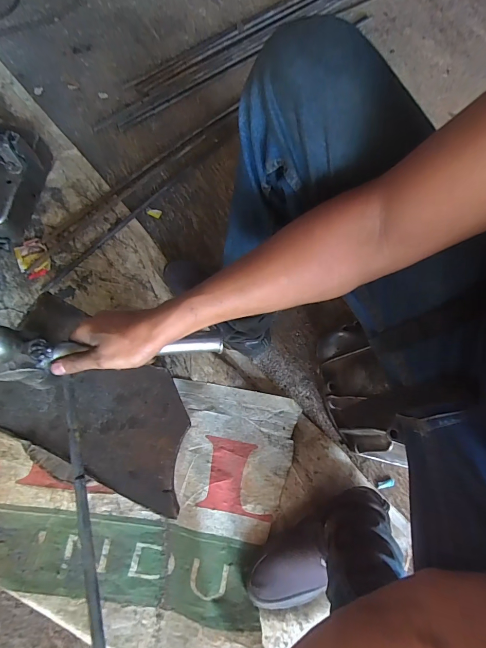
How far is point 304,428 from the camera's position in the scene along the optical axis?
2.117ft

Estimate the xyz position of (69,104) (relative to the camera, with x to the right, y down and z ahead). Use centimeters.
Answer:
(-46.3, -58.4, 88.6)

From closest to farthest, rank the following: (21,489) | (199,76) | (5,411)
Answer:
(5,411) < (21,489) < (199,76)

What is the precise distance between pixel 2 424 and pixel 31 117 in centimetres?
84.0

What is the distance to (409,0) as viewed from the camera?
1.087 metres

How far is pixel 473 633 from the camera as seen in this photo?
0.230m

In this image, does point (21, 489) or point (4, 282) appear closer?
point (21, 489)

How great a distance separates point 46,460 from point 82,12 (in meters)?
1.287

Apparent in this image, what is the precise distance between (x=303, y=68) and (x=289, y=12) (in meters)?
1.084

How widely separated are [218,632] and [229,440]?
281mm

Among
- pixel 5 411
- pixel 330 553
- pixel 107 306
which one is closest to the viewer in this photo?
pixel 5 411

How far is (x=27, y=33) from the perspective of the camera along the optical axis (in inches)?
38.05

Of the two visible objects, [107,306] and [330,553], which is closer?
[330,553]

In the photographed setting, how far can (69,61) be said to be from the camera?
3.079 ft

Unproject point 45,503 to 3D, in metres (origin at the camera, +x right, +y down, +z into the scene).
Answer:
(-0.348, 0.316, 0.577)

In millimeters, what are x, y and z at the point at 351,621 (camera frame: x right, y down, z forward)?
(93, 257, 287)

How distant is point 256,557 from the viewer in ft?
1.897

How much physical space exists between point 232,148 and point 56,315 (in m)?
0.647

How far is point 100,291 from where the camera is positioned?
0.719m

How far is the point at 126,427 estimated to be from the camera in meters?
0.424

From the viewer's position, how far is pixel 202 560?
539 mm

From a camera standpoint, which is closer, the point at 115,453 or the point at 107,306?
the point at 115,453

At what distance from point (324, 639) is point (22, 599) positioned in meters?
0.519
